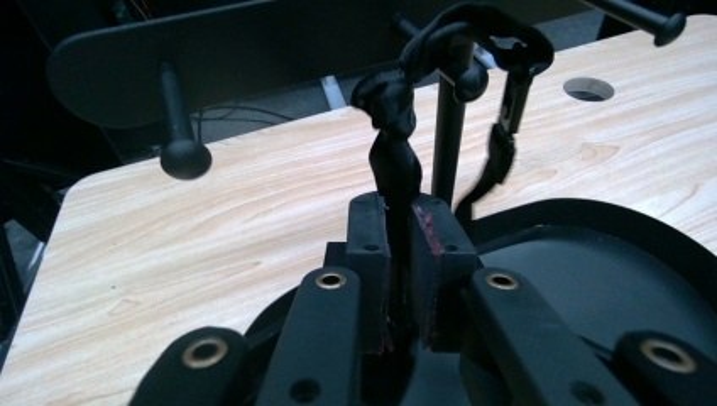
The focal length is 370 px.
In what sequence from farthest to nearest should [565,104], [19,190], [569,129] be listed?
[19,190]
[565,104]
[569,129]

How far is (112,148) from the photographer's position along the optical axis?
1251 mm

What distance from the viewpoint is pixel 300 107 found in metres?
1.553

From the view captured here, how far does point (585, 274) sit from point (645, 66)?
1.022ft

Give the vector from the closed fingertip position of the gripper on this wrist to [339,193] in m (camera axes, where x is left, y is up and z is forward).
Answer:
(0.027, 0.016, 0.211)

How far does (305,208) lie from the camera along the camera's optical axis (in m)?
0.316

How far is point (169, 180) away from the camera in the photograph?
35.8 cm

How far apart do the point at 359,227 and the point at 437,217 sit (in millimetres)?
20

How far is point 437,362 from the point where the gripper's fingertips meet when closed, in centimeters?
14.1

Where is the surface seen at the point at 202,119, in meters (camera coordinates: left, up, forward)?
(0.654, 0.351, 1.526)

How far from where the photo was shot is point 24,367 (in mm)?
242

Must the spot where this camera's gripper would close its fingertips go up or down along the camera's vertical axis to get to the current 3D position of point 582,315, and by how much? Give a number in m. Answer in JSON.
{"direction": "down", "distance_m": 0.063}

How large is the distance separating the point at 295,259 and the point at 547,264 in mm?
182

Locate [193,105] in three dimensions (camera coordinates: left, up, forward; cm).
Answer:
(4.7, 2.8, 10.3)

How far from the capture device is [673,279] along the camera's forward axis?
0.236 m

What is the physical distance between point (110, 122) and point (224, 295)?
0.635ft

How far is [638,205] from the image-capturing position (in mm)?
284

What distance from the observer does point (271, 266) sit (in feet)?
0.918

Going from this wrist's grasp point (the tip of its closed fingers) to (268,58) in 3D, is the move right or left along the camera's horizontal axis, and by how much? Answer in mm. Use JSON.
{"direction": "left", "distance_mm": 35}

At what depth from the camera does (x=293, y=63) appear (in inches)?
4.14

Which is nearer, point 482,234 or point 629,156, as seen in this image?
point 482,234

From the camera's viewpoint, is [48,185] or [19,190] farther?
[48,185]

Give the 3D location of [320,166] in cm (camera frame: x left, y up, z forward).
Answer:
(3.7, 3.5, 35.1)

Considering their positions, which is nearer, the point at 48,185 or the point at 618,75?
the point at 618,75

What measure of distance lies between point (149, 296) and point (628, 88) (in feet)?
1.620

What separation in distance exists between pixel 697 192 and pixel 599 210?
10.6 cm

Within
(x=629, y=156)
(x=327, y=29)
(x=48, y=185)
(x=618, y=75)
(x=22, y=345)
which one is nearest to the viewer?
(x=327, y=29)
